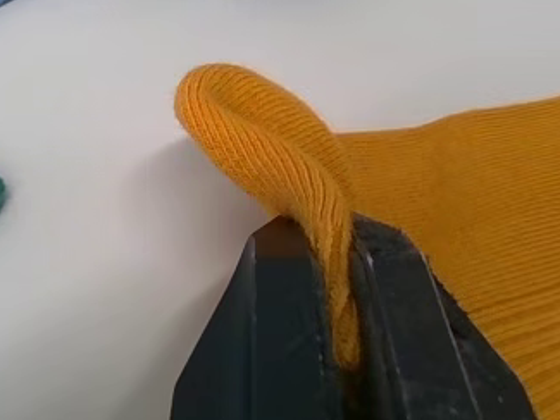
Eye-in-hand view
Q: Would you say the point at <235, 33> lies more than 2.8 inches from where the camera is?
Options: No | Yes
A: Yes
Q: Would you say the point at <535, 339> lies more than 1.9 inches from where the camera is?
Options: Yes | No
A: Yes
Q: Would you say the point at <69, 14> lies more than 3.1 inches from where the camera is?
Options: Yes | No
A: Yes
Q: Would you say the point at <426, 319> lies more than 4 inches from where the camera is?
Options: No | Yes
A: No
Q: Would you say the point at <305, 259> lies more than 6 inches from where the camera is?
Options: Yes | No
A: No
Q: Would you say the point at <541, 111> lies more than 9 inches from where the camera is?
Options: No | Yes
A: No
